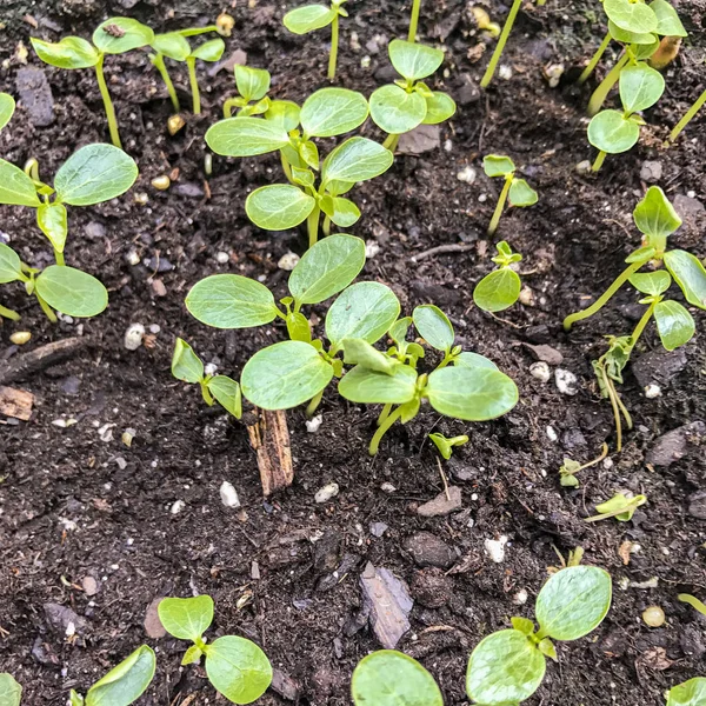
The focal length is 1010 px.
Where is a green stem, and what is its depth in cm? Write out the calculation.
Location: (107, 102)
Edge pixels: (100, 54), (118, 146)
Size in pixels = sqrt((118 - 100)^2 + (146 - 54)^2) = 94 px
True size ≈ 2.8 cm
Depth = focal length * true size / size in pixels = 1010 * 2.8 / 94 = 30.1 cm
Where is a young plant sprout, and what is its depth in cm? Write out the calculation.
Location: (97, 54)
Edge pixels: (45, 62), (153, 34)
Size in pixels = sqrt((153 - 45)^2 + (62 - 34)^2) = 112 px
True size ≈ 3.3 cm
Depth = focal length * true size / size in pixels = 1010 * 3.3 / 112 = 29.8 cm
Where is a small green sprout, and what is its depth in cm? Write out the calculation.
Location: (219, 654)
Edge pixels: (164, 599), (262, 693)
Size in pixels = sqrt((262 - 164)^2 + (693 - 599)^2) = 136 px
True size ≈ 3.4 cm
Depth = focal length * true size / size in pixels = 1010 * 3.4 / 136 = 25.2 cm
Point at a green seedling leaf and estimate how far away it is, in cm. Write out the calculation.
Location: (231, 301)
Edge pixels: (186, 298), (275, 306)
Size in pixels = sqrt((275 - 186)^2 + (306 - 298)^2) = 89 px
True size ≈ 2.4 cm
Depth = focal length * true size / size in pixels = 1010 * 2.4 / 89 = 27.2 cm
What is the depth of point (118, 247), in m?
0.310
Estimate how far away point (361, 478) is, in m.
0.285
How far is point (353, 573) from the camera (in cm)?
27.5
